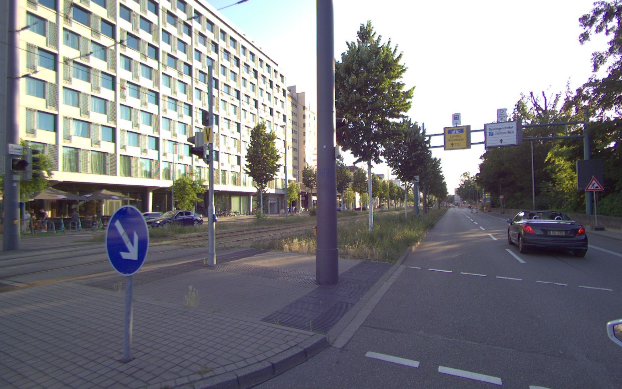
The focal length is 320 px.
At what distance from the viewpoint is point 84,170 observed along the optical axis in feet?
107

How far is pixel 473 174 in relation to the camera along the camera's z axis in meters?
70.4

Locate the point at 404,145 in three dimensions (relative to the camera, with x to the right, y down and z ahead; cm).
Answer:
(584, -316, 2054)

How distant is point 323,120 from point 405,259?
15.9 feet

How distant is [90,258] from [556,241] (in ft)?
42.7

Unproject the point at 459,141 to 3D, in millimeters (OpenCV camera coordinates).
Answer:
(11024, -4047, 24094)

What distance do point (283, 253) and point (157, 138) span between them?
38293 mm

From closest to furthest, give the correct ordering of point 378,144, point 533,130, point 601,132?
point 378,144 < point 601,132 < point 533,130

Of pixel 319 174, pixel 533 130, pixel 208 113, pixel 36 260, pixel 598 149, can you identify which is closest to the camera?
pixel 319 174

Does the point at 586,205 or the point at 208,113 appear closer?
the point at 208,113

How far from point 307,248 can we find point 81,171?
3261cm

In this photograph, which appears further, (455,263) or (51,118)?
(51,118)

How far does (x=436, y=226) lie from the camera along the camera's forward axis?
20.3 metres

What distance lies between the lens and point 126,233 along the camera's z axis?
2.73 meters

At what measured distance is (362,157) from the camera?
1178 centimetres

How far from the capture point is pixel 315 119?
6022 mm

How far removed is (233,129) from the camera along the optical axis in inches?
2195

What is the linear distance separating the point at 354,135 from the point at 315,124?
540 cm

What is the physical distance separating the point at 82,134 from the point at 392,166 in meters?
31.7

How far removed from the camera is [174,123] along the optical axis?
43837 millimetres

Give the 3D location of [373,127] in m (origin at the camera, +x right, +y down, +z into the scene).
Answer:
(2.37, -2.64, 12.68)

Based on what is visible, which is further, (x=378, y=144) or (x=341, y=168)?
(x=341, y=168)

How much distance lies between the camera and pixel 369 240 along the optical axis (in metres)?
11.2
